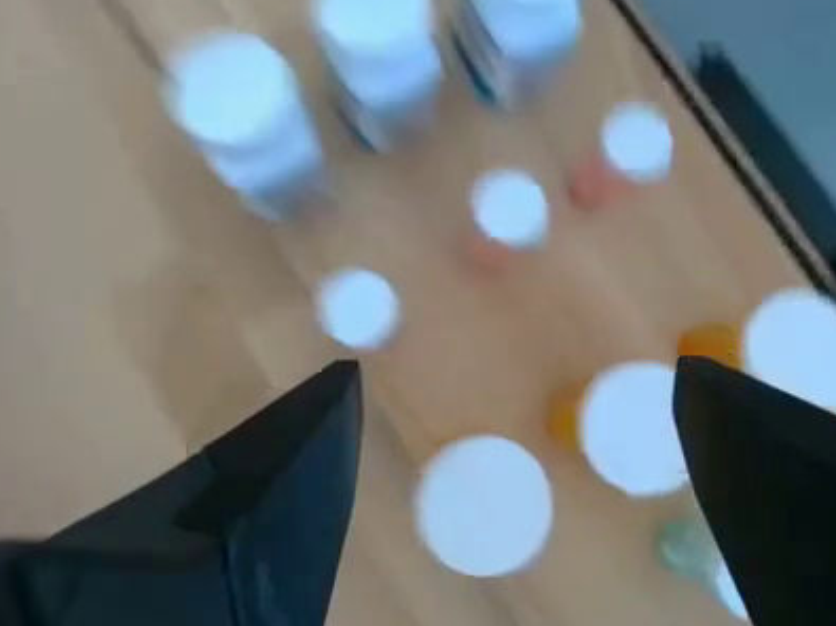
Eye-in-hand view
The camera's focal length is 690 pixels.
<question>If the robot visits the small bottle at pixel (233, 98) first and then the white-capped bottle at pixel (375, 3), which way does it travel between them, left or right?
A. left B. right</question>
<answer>B.</answer>
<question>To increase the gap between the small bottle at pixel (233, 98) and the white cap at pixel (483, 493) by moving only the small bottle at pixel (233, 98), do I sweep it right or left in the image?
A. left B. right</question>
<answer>A.</answer>
